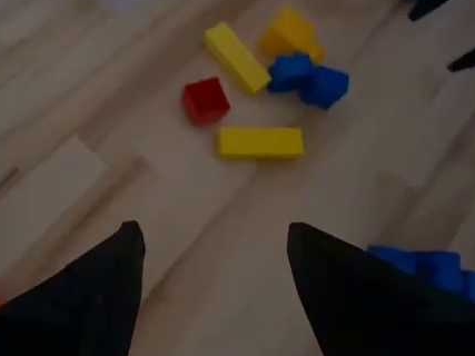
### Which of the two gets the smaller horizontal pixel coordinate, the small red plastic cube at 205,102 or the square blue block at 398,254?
the small red plastic cube

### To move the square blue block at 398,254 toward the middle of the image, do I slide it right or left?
left

